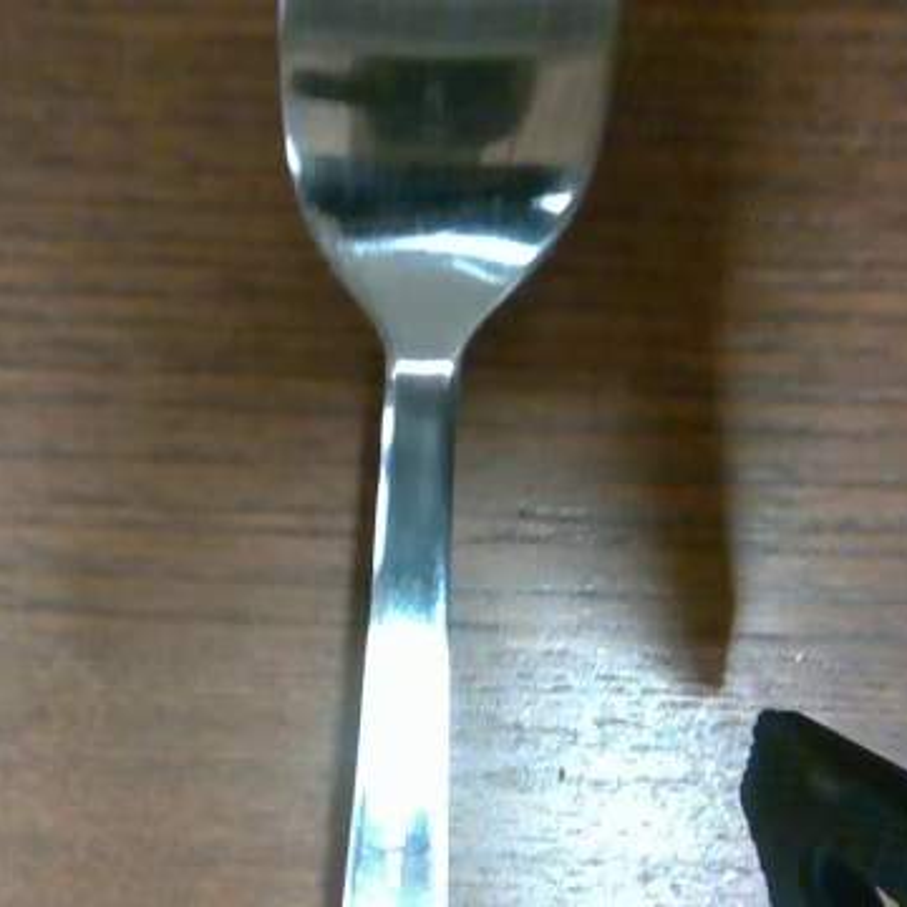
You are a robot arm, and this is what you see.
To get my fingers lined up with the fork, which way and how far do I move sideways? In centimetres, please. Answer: right: 0.8cm
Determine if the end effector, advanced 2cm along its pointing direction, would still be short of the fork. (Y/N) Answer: N
